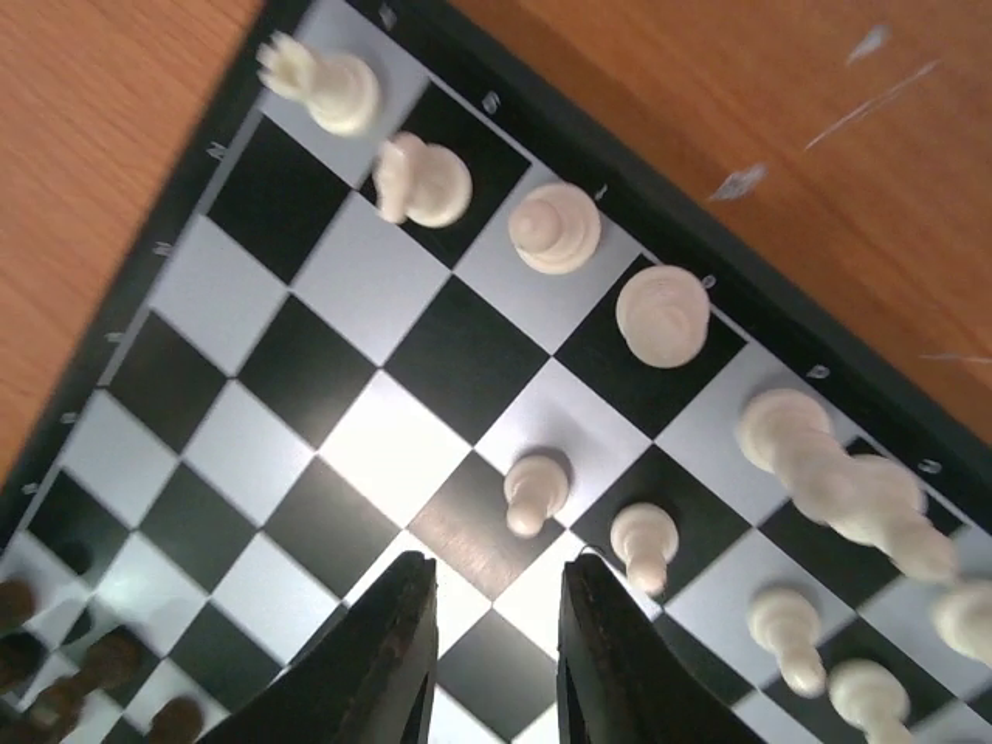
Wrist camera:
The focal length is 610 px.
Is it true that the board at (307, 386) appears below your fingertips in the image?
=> no
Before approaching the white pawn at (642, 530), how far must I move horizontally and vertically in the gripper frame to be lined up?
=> right 3.2 centimeters, down 2.3 centimeters
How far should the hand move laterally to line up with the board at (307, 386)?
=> left 5.3 centimeters
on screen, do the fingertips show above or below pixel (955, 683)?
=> above
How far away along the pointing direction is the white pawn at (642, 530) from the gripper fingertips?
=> 4.0 centimeters
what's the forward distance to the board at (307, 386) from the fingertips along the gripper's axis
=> 7.2 centimeters
